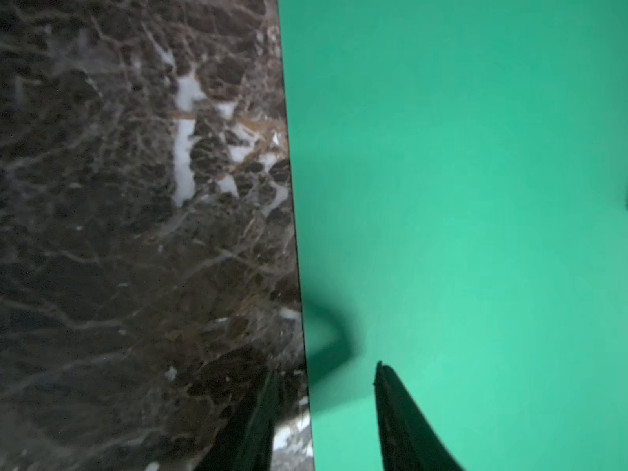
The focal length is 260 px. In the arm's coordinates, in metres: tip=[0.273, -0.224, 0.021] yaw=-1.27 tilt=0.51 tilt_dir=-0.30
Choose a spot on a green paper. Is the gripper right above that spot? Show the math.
Green paper: at (482, 121)
Going straight down, the gripper lands at: (316, 366)
Error right in the image ≈ 0.073 m
Error up in the image ≈ 0.093 m
Image right, in the arm's axes = (cos(yaw), sin(yaw)) = (cos(-1.27), sin(-1.27)) = (0.296, -0.955)
Image up, in the arm's axes = (-sin(yaw), cos(yaw)) = (0.955, 0.296)
Move = error right × image right + error up × image up = 0.073 × (0.296, -0.955) + 0.093 × (0.955, 0.296) = (0.110, -0.042) m
Target = tip + move = (0.273, -0.224) + (0.110, -0.042) = (0.383, -0.266) m
Distance to move = √(0.110² + (-0.042)²) = 0.118 m
Lined up (within 0.02 m)? 0.118 ≥ 0.02, so no
